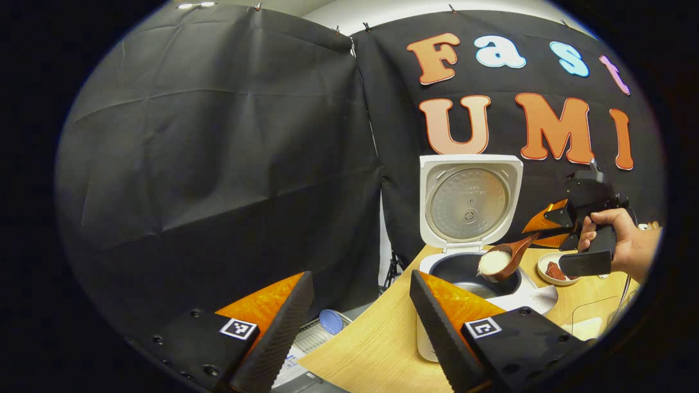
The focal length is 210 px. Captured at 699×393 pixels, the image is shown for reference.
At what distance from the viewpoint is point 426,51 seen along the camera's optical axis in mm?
727

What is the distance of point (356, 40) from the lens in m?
0.942

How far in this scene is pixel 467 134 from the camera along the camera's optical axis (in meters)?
0.733

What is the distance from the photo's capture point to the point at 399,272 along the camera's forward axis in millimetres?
1254

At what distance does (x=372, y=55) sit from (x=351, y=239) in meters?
1.180

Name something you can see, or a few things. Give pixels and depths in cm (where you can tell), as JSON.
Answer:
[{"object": "wooden spoon", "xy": [505, 258]}, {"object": "white rice cooker", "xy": [488, 293], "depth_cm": 38.6}]

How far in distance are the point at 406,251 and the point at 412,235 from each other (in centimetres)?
13.9

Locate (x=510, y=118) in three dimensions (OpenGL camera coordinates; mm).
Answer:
(635, 352, -568)

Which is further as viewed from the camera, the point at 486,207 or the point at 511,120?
the point at 511,120

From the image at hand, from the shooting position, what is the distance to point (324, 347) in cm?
34.2

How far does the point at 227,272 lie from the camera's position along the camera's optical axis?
519mm

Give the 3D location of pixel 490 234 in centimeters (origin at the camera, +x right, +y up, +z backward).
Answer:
(35.4, -11.2, -42.3)

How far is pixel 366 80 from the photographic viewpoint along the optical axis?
990 millimetres

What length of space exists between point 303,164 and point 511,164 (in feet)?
2.112

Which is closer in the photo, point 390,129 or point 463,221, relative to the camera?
point 463,221

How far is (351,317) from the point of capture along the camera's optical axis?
1.110m

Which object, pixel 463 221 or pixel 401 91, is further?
pixel 401 91

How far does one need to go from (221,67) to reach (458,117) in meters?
0.946
